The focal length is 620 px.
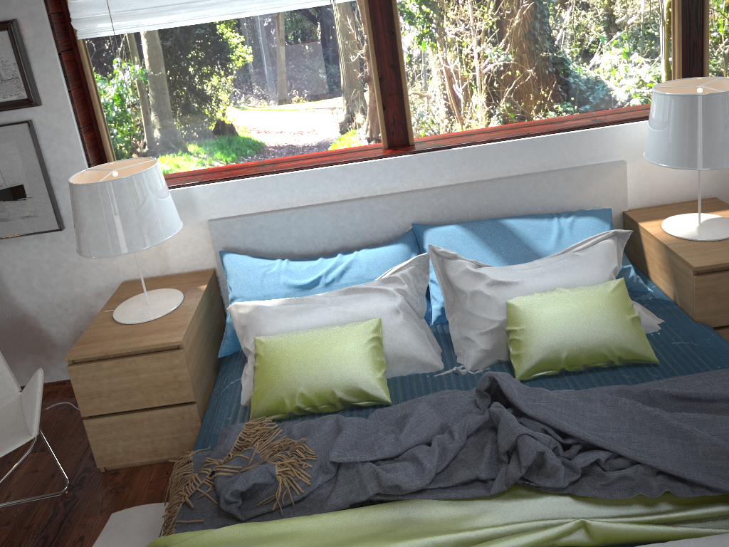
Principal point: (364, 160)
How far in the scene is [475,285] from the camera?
7.49 feet

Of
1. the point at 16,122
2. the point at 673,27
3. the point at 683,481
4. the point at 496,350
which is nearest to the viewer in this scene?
the point at 683,481

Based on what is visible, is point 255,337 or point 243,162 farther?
point 243,162

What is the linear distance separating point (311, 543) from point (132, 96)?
1978 millimetres

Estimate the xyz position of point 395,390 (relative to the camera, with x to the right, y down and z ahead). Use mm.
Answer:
(106, 788, 2129)

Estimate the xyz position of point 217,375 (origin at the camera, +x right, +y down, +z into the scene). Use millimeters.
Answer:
(-621, 907, 2623)

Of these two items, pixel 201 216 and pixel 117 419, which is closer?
pixel 117 419

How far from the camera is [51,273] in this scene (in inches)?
111

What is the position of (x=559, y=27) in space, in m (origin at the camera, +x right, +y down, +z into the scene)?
(0.86, -0.59, 2.75)

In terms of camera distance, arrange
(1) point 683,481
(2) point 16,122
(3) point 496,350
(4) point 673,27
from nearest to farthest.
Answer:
1. (1) point 683,481
2. (3) point 496,350
3. (2) point 16,122
4. (4) point 673,27

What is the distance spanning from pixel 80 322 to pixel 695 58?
3.07 meters

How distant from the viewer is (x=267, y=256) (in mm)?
2801

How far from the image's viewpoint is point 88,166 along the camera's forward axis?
8.94 feet

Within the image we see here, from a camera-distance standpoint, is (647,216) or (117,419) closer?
(117,419)

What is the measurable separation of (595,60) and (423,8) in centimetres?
81

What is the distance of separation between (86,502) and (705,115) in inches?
104

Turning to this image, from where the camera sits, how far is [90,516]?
7.15 feet

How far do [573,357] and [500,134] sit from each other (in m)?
1.09

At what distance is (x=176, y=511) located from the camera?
5.71 feet

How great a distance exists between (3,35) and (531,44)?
222cm

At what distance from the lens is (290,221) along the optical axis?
2760 millimetres

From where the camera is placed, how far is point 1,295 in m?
2.85

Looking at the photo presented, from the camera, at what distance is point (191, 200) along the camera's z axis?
2761mm
